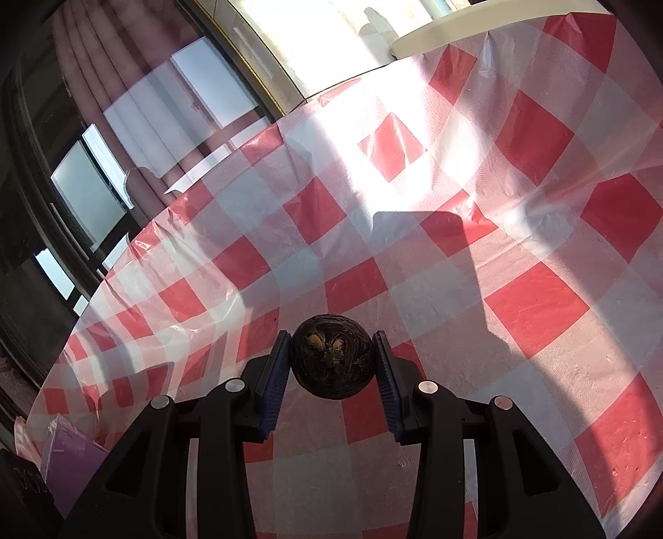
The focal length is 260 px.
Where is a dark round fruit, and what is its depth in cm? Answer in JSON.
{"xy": [332, 360], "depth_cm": 10.3}
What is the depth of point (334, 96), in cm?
22.3
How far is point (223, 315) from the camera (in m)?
0.318
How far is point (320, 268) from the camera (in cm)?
27.9
